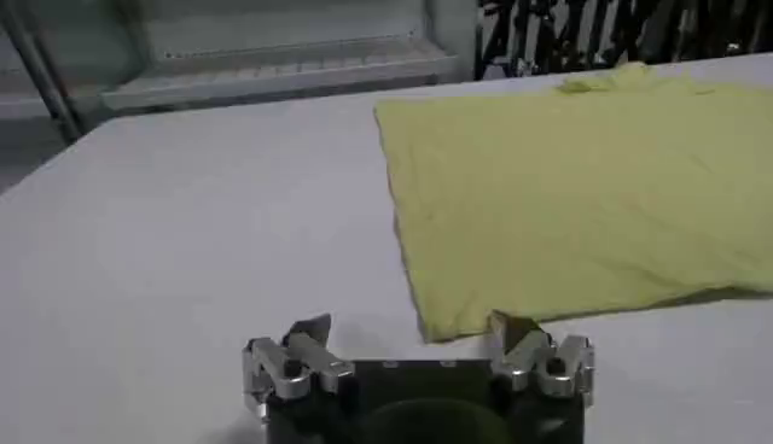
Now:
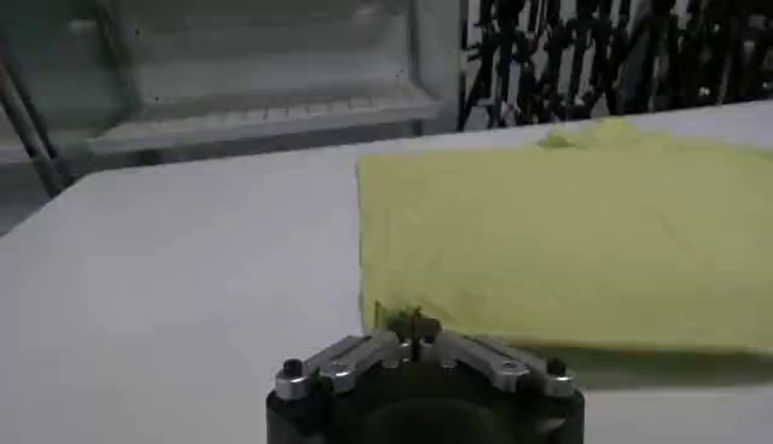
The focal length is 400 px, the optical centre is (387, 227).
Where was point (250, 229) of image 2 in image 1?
[272, 166]
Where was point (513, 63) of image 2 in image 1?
[532, 16]
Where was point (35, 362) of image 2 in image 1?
[82, 273]
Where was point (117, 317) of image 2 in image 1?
[152, 239]
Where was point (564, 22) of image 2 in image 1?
out of view
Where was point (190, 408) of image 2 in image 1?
[227, 310]
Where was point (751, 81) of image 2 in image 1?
out of view
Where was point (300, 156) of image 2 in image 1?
[317, 103]
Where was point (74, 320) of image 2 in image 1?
[112, 241]
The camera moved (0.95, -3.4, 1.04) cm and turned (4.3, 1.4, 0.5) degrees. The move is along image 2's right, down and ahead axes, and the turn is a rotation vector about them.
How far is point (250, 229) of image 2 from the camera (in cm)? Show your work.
Same point in image 1: (272, 166)
Lens distortion: small
Corrected for the turn = (272, 166) rotated by (-4.3, -1.4, -0.5) degrees = (262, 197)
Shift in y = 197 - 229 = -32 px
Pixels from centre = 197 - 227 = -30 px
Depth = (focal length * move down - pixels from centre * move ahead) / shift = (400 * (-3.4) - (-30) * 1.04) / (-32) = (-1360 - (-31.2)) / (-32) = -1328.8 / (-32) = 41.5 cm
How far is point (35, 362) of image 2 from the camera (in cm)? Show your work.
Same point in image 1: (82, 273)
Lens distortion: small
Corrected for the turn = (82, 273) rotated by (-4.3, -1.4, -0.5) degrees = (63, 308)
Shift in y = 308 - 362 = -54 px
Pixels from centre = 308 - 227 = 81 px
Depth = (focal length * move down - pixels from centre * move ahead) / shift = (400 * (-3.4) - 81 * 1.04) / (-54) = (-1360 - 84.24) / (-54) = -1444.24 / (-54) = 26.7 cm
